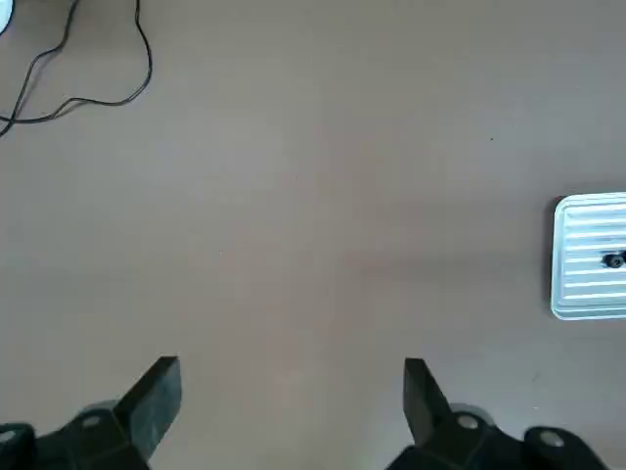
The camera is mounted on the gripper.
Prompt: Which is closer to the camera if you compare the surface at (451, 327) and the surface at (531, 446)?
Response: The surface at (531, 446)

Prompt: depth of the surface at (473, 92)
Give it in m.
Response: 0.557 m

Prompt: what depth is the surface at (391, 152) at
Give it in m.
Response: 0.575 m

